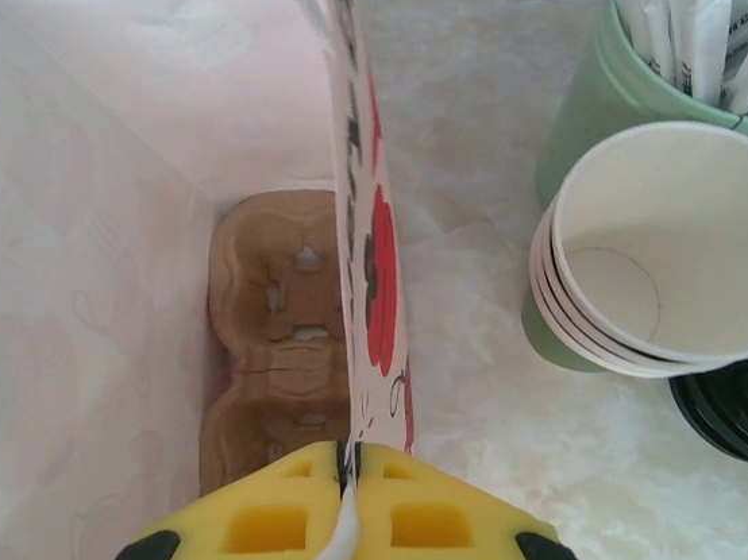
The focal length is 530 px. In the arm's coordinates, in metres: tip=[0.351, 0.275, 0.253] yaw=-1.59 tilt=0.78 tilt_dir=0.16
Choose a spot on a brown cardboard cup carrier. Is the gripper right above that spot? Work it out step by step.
Brown cardboard cup carrier: pixel (280, 335)
Where the gripper would land: (416, 453)
Offset right in the picture ≈ -0.073 m
Offset up in the picture ≈ 0.066 m
Picture right, in the arm's axes = (cos(yaw), sin(yaw)) = (cos(-1.59), sin(-1.59)) = (-0.019, -1.000)
Picture up, in the arm's axes = (-sin(yaw), cos(yaw)) = (1.000, -0.019)
Move = offset right * picture right + offset up * picture up = -0.073 * (-0.019, -1.000) + 0.066 * (1.000, -0.019) = (0.067, 0.072) m
New position = tip + move = (0.351, 0.275) + (0.067, 0.072) = (0.418, 0.347) m
Length of the move = sqrt(0.067^2 + 0.072^2) = 0.098 m
Lined up (within 0.02 m)? 0.098 >= 0.02, so no
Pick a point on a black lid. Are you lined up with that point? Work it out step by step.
Black lid: pixel (737, 410)
Where the gripper would land: (416, 453)
Offset right in the picture ≈ 0.160 m
Offset up in the picture ≈ 0.019 m
Picture right, in the arm's axes = (cos(yaw), sin(yaw)) = (cos(-1.59), sin(-1.59)) = (-0.019, -1.000)
Picture up, in the arm's axes = (-sin(yaw), cos(yaw)) = (1.000, -0.019)
Move = offset right * picture right + offset up * picture up = 0.160 * (-0.019, -1.000) + 0.019 * (1.000, -0.019) = (0.016, -0.160) m
New position = tip + move = (0.351, 0.275) + (0.016, -0.160) = (0.367, 0.115) m
Length of the move = sqrt(0.016^2 + (-0.160)^2) = 0.161 m
Lined up (within 0.02 m)? 0.161 >= 0.02, so no
